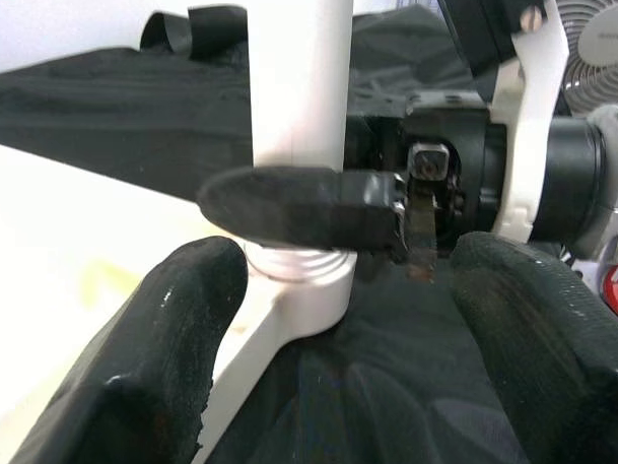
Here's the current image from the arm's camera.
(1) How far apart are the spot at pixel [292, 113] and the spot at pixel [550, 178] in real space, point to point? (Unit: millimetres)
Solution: 87 millimetres
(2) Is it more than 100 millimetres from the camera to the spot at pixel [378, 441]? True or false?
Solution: True
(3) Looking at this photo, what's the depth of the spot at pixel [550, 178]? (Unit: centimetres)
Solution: 12.8 centimetres
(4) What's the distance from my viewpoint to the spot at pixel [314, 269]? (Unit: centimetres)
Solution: 18.6 centimetres
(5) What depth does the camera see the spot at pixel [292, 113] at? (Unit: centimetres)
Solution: 14.5 centimetres
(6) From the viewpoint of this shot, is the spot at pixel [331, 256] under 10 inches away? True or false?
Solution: True
